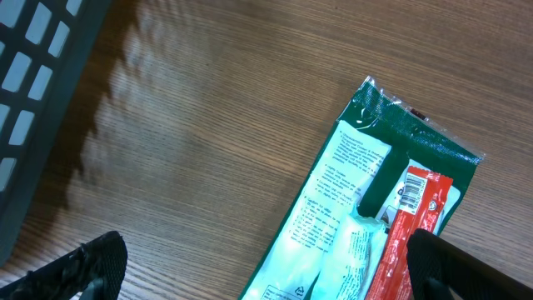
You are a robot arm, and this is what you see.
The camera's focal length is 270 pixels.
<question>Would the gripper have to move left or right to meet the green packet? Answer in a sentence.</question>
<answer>To grasp the green packet, the jaws have to slide right.</answer>
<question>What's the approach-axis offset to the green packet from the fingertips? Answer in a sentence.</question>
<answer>The approach-axis offset between the TCP and the green packet is 15.5 cm.</answer>
